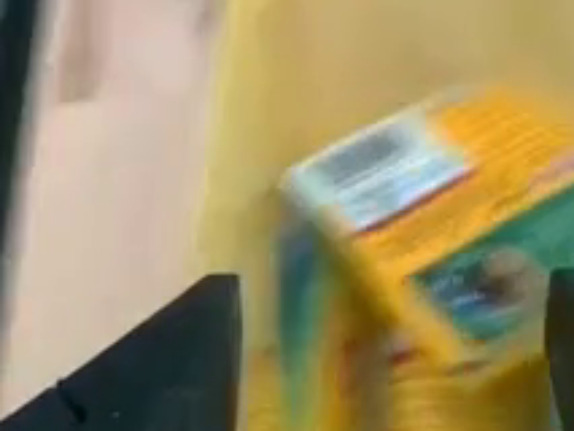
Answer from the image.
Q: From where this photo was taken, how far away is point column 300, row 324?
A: 21.3 cm
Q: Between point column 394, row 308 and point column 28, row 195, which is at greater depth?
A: point column 28, row 195
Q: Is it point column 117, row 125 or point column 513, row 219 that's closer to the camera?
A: point column 513, row 219
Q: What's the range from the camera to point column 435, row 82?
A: 27.0 cm
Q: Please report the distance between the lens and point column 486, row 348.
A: 19.2 cm
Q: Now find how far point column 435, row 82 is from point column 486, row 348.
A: 10.5 cm
